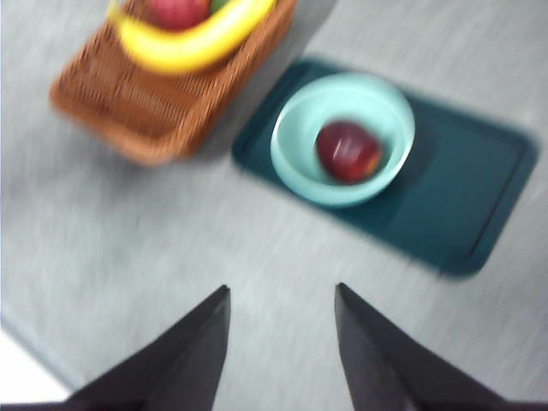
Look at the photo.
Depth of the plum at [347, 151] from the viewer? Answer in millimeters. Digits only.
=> 337
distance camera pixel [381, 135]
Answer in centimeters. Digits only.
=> 36.2
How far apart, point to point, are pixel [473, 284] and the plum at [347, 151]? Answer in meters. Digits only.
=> 0.153
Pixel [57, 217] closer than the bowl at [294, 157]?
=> No.
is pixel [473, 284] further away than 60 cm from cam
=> No.
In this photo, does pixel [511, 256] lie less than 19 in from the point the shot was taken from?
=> Yes.
